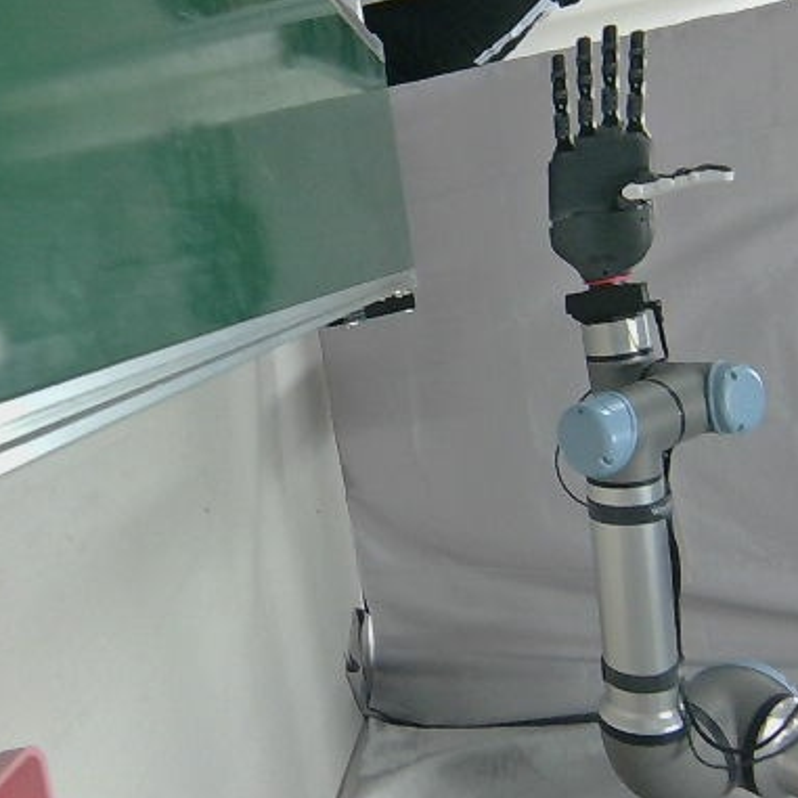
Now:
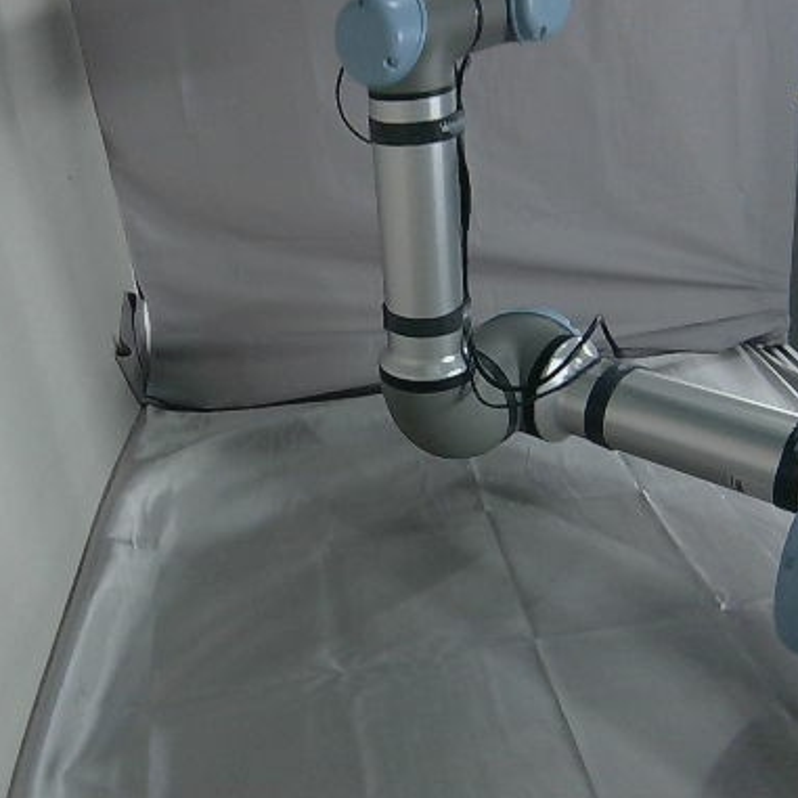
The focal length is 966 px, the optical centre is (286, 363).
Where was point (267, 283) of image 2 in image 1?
[485, 606]
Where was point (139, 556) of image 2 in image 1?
out of view
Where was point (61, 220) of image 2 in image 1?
[310, 551]
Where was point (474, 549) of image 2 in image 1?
out of view
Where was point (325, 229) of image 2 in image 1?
[540, 559]
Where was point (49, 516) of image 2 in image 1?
out of view
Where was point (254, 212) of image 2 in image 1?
[474, 540]
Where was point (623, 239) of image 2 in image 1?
out of view
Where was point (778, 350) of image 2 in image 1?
out of view
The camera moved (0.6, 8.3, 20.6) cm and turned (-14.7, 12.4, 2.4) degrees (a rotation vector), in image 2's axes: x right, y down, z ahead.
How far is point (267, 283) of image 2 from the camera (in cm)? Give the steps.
Same point in image 1: (485, 606)
Lens distortion: small
Corrected for the turn = (485, 606) rotated by (14.7, -12.4, -2.4) degrees = (274, 346)
Disparity in y = 346 - 283 = 63 px
Pixels from centre = 346 - 363 = -17 px
Depth = (focal length * move down - pixels from centre * move ahead) / disparity = (966 * 8.3 - (-17) * 20.6) / 63 = (8017.8 - (-350.2)) / 63 = 8368 / 63 = 132.8 cm
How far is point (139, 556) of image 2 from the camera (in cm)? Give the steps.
Same point in image 1: out of view, so can't triangulate
Estimated depth ~ 97.5 cm
